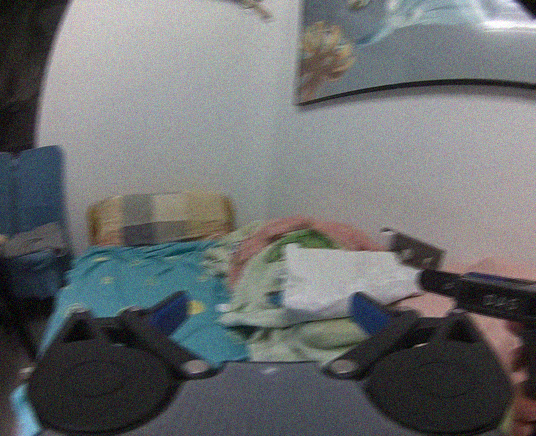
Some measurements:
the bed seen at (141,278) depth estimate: 31.9 inches
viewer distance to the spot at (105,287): 28.2 inches
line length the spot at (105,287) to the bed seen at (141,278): 5.6 inches
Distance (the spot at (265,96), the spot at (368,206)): 42.2 inches
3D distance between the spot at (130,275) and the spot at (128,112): 38.2 inches
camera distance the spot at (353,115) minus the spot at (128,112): -8.5 inches
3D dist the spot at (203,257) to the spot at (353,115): 35.0 inches
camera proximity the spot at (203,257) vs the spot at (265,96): the spot at (203,257)
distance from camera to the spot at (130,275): 32.3 inches
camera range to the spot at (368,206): 36.2 inches
